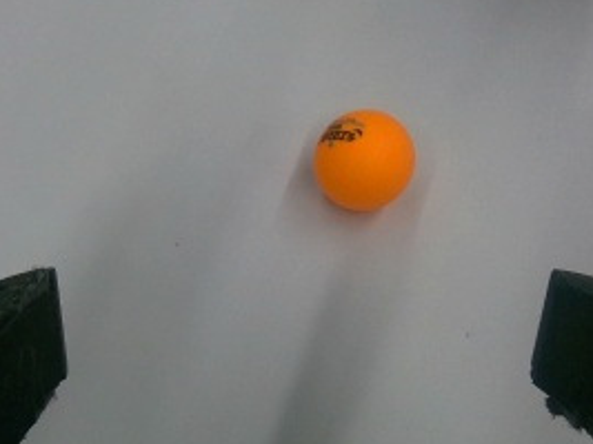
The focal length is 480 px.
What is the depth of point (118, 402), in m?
0.198
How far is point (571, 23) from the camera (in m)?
0.233
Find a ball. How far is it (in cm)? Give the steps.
Location: (363, 160)
Edge pixels: (364, 109), (364, 212)
Size in the image = 212 - 109 = 103 px
True size ≈ 3.9 cm
Distance = focal length * true size / size in the image = 480 * 3.9 / 103 = 18.2 cm
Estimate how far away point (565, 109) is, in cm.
21.9
